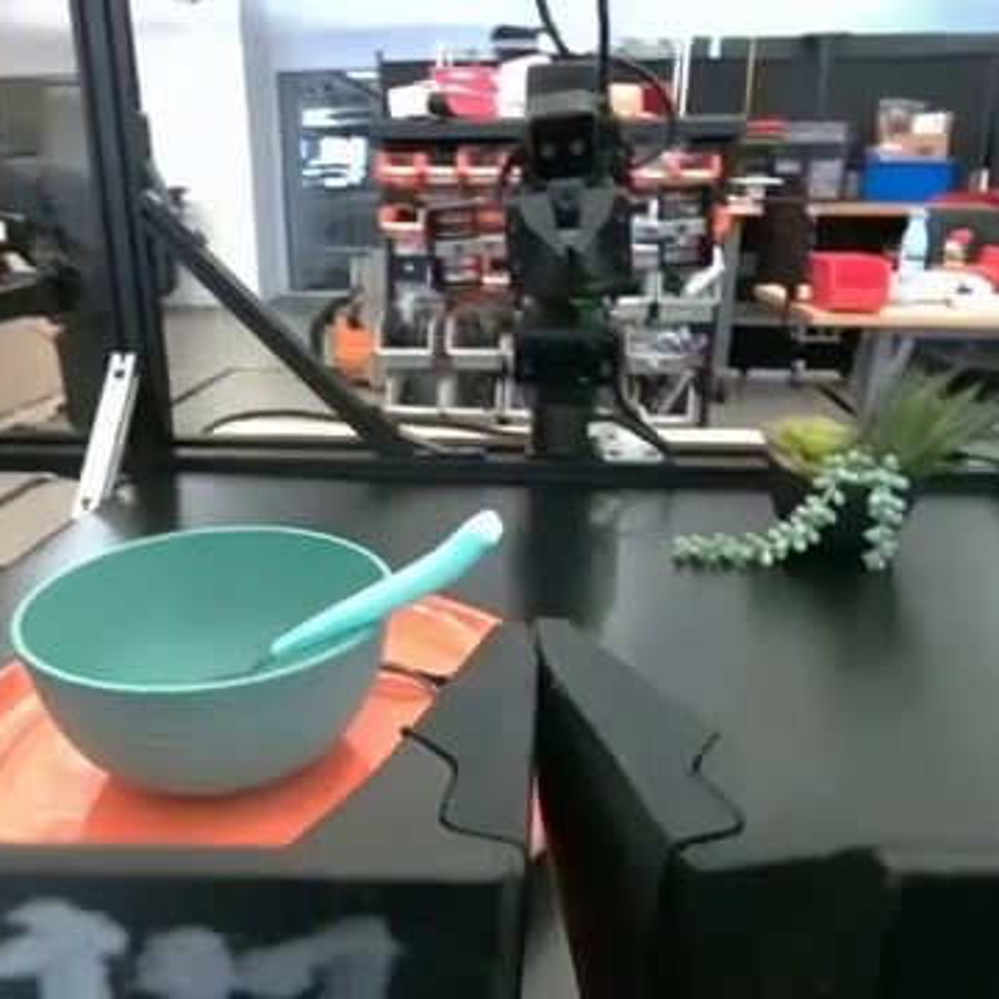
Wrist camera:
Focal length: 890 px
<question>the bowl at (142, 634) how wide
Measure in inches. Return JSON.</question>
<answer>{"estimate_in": 5.1}</answer>
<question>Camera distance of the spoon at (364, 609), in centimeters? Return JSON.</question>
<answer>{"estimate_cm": 33.1}</answer>
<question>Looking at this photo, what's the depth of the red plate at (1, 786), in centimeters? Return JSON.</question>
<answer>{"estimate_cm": 36.0}</answer>
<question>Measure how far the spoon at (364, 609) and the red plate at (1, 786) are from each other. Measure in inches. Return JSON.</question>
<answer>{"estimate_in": 6.8}</answer>
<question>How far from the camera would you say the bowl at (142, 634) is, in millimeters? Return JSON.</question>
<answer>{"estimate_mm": 411}</answer>
